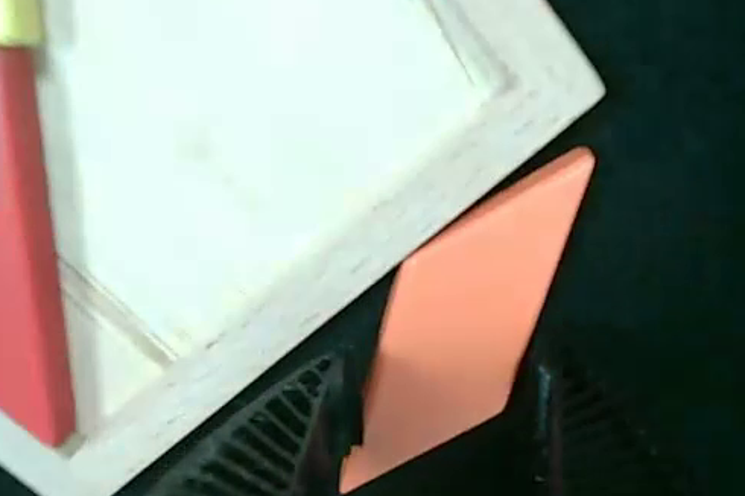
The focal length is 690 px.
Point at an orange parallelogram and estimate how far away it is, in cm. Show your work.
Pixel: (470, 300)
Edge pixels: (391, 293), (527, 344)
Size in the image = √((527 − 391)² + (344 − 293)²) = 145 px
Real size ≈ 2.8 cm
Depth = focal length × real size ÷ size in the image = 690 × 2.8 ÷ 145 = 13.3 cm
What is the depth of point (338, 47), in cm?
11.0
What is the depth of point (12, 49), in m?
0.10
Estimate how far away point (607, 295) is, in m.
0.13
